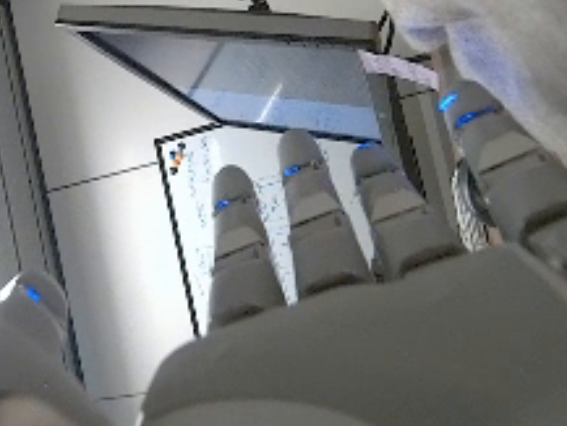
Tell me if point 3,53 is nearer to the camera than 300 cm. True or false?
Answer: true
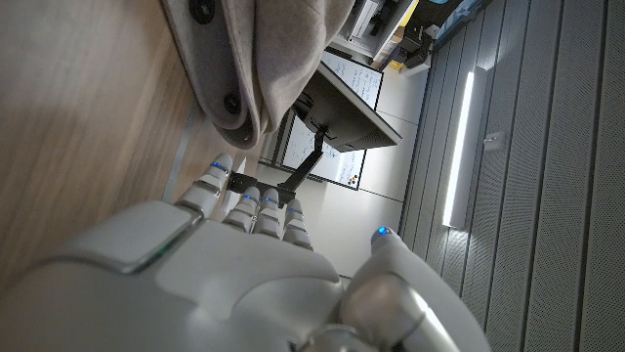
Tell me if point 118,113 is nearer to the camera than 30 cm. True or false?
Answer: true
